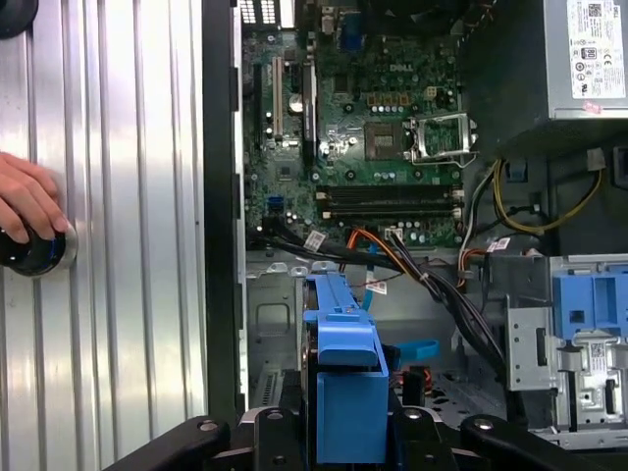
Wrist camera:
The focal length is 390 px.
3D dist the blue bracket at <345, 392> to the round black knob at <34, 250> - 0.391 meters
sensor-to-point <474, 137> distance - 0.409 meters
3D dist point <466, 170> to the ridged metal table at <127, 246> - 0.389 meters
camera range to point <498, 338> - 0.354 meters
the blue bracket at <345, 392> depth - 0.114 meters
lens-to-point <604, 141> distance - 0.352 meters
the round black knob at <34, 250> camera distance - 0.381 meters
